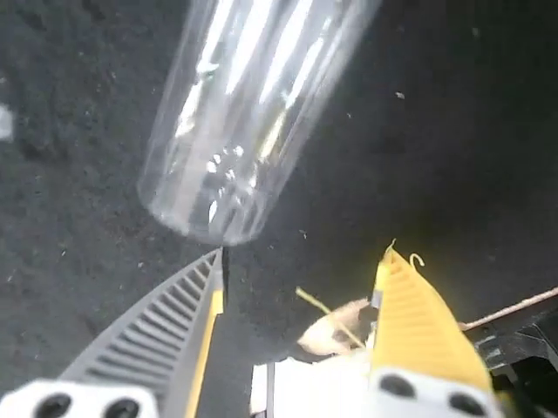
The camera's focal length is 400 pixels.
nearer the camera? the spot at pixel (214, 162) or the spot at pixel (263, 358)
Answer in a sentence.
I'd say the spot at pixel (214, 162).
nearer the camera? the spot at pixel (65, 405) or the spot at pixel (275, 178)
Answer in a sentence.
I'd say the spot at pixel (65, 405).
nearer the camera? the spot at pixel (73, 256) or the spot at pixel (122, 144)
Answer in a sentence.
I'd say the spot at pixel (122, 144).
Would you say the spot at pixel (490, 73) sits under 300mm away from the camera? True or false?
True.
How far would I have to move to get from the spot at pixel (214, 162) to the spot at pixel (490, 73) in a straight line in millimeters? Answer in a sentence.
The distance is about 103mm.
